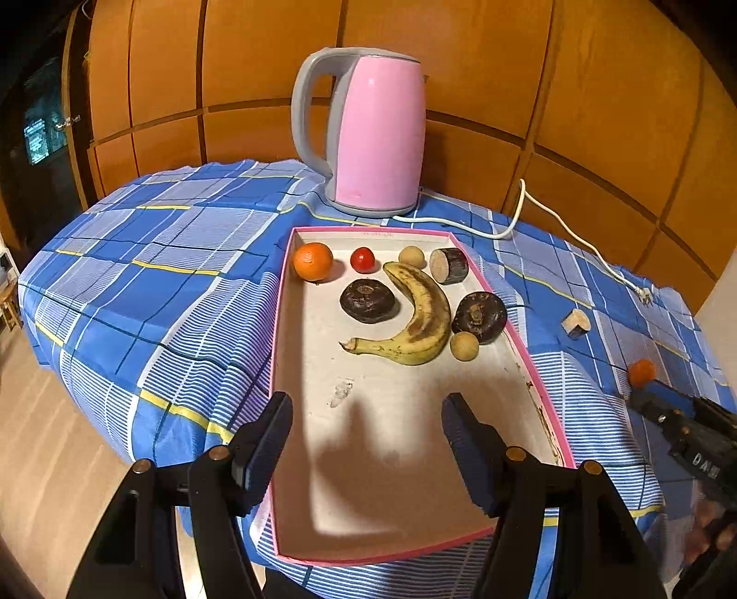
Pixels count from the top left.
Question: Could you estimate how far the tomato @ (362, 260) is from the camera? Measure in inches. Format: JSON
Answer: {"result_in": 11.0}

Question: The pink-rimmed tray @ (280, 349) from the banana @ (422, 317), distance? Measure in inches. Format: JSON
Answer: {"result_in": 4.4}

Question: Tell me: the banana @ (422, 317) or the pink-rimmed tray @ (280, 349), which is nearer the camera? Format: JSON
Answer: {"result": "pink-rimmed tray"}

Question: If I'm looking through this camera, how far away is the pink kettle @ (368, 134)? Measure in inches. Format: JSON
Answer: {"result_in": 11.9}

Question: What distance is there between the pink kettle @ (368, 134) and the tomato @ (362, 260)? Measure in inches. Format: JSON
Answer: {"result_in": 6.9}

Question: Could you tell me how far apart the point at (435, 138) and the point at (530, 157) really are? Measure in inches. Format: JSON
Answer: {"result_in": 7.5}

